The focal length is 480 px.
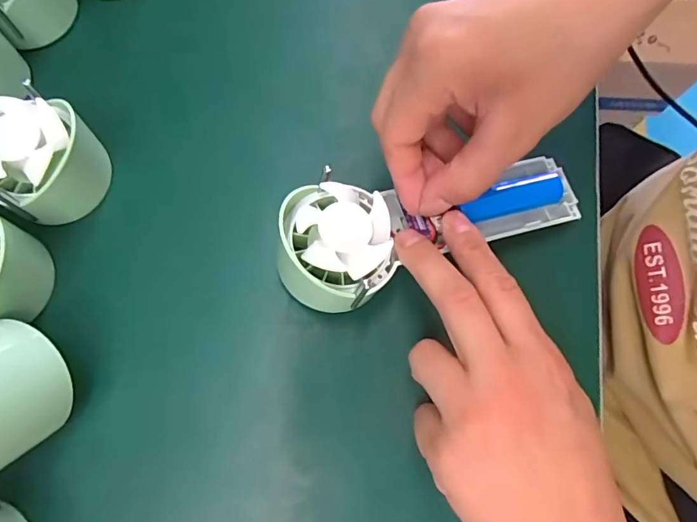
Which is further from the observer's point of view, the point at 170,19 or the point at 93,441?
the point at 170,19

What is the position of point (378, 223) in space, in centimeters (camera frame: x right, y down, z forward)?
(1.5, -1.8, 23.3)

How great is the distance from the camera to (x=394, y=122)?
0.215 metres

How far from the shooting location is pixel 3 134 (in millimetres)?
237

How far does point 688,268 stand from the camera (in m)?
0.267

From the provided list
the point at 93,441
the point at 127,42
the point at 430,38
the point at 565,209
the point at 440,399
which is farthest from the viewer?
the point at 127,42

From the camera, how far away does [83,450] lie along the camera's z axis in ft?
0.793

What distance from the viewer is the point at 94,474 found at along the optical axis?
240 mm

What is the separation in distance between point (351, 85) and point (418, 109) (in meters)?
0.127

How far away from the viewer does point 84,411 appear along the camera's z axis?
0.245 m

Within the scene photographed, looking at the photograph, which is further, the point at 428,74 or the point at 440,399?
the point at 440,399

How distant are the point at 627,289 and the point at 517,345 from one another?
0.429ft

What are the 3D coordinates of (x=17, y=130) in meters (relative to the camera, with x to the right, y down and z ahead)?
(-0.169, -0.067, 0.238)

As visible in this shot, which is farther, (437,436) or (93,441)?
(93,441)

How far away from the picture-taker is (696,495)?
0.298 m

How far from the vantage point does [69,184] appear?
0.255 meters

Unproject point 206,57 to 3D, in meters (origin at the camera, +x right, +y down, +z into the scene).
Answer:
(-0.097, -0.139, 0.324)

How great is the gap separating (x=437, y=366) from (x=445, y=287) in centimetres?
3.7

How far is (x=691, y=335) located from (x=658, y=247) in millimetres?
52

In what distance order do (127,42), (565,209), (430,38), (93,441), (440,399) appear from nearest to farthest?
(430,38)
(440,399)
(93,441)
(565,209)
(127,42)

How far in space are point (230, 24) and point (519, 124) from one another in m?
0.227

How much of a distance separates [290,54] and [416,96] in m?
0.161

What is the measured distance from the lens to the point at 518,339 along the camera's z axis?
210 mm
